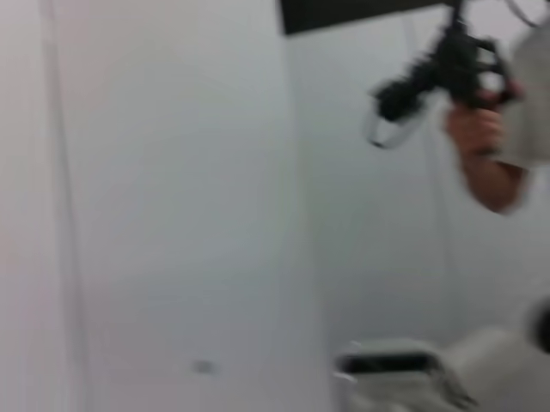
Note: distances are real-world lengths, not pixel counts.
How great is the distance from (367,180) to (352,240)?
0.511 feet

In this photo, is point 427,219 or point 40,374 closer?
point 40,374

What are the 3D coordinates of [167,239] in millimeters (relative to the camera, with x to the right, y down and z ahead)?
(-156, 47, 798)

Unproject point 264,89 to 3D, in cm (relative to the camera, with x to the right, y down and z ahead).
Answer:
(-0.8, -19.2, 84.4)

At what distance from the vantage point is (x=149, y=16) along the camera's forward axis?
0.832 m

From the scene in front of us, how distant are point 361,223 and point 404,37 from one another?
514 mm

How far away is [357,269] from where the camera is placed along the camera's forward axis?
126.5cm

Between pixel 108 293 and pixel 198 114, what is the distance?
306 mm

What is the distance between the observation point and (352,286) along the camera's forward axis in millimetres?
1258

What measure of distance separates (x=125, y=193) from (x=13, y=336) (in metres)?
0.250

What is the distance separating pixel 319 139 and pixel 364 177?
15.1cm

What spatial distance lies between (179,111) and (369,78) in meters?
0.694

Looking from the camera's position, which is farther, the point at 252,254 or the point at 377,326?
the point at 377,326

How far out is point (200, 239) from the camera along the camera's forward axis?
806 millimetres

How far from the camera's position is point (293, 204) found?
0.833 metres

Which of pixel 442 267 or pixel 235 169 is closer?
pixel 235 169

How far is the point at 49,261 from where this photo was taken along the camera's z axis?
732mm

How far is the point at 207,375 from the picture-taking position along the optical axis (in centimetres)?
78.8

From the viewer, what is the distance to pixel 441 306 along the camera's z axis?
4.129ft

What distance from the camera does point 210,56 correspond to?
83.7 centimetres

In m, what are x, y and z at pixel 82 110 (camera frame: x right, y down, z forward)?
(-0.282, -0.149, 0.799)
